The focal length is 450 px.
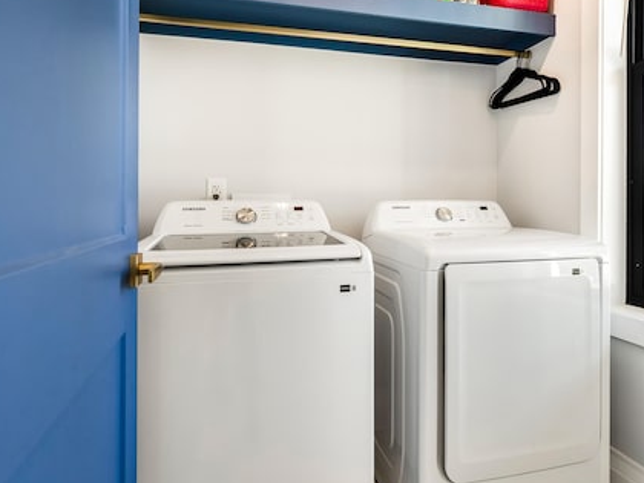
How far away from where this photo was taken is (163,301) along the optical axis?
121cm

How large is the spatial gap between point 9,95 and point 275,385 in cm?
97

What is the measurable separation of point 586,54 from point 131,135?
1.73 metres

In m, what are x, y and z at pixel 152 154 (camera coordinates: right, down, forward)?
(-0.76, -0.39, 2.08)

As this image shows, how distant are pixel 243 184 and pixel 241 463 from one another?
1.27 meters

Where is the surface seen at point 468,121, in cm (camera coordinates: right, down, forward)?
(80, -65, 239)

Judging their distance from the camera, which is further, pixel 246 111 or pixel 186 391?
pixel 246 111

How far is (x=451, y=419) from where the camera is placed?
4.53 ft

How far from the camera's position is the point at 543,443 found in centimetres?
144

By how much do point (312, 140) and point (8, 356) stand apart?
1848 mm

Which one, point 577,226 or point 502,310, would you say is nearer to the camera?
point 502,310

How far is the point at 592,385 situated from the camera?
4.89 ft

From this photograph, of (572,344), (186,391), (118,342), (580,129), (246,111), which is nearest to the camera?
(118,342)

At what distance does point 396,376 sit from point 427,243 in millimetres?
506

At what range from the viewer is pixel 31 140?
563 mm

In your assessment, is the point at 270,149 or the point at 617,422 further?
the point at 270,149

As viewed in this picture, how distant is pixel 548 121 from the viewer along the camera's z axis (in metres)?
1.99

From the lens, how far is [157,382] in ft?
3.97

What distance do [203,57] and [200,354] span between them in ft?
4.82

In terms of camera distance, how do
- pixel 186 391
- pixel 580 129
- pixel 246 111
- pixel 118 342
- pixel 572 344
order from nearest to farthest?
pixel 118 342 < pixel 186 391 < pixel 572 344 < pixel 580 129 < pixel 246 111

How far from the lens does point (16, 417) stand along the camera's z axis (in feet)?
1.70

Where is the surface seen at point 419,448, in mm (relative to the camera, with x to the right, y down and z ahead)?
(317, 670, 1405)

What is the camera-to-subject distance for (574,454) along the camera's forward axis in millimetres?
1469
